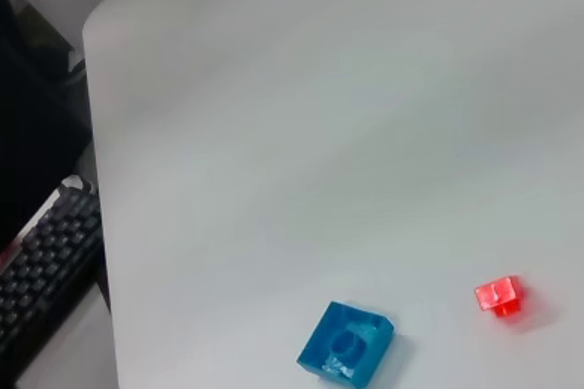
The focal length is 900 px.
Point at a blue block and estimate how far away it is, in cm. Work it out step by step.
Pixel: (348, 343)
Edges: (330, 379), (363, 312)
Span in the image = √((363 − 330)² + (379 − 312)²) = 75 px
Real span ≈ 3.2 cm
Depth = focal length × real span ÷ span in the image = 900 × 3.2 ÷ 75 = 38.4 cm
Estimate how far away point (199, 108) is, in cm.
56.5
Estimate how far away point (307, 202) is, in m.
0.461
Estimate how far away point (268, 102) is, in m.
0.531
